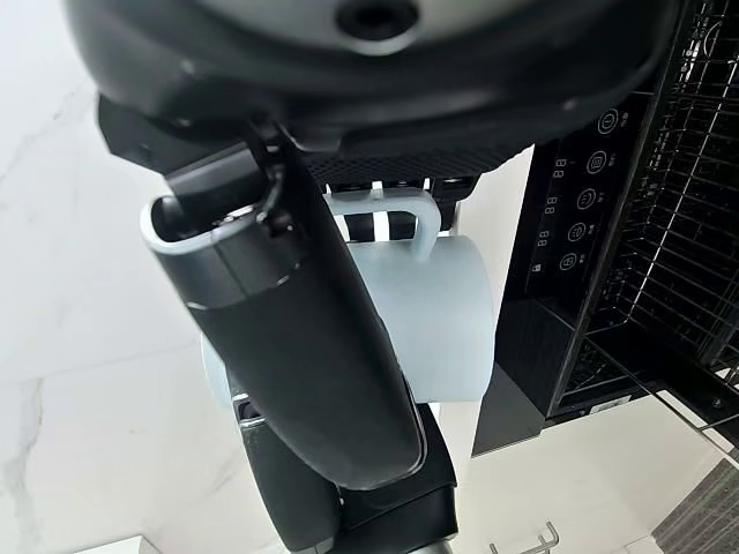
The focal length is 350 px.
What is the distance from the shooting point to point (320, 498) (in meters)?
0.125

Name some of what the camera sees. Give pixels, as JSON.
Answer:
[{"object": "handle", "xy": [427, 224]}]

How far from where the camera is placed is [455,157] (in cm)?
7.7

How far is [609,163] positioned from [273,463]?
0.347 metres

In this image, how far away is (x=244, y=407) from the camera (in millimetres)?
104

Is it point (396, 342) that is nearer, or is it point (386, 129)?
point (386, 129)

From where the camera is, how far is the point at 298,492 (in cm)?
11.9

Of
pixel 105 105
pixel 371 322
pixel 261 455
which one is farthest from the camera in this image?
pixel 261 455

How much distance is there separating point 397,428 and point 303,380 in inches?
1.20

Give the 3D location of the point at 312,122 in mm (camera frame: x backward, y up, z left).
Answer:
(-48, 23, 8)

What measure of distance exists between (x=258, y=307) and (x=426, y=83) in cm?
4.0

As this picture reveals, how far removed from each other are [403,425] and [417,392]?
0.059 m

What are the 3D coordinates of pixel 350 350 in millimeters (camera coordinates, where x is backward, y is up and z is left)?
(-65, -12, 3)

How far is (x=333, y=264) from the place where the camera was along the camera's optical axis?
0.060 metres

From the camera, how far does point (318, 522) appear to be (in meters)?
0.127

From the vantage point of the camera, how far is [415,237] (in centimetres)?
13.7

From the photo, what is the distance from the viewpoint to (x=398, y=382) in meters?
0.079

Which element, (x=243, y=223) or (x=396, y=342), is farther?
(x=396, y=342)
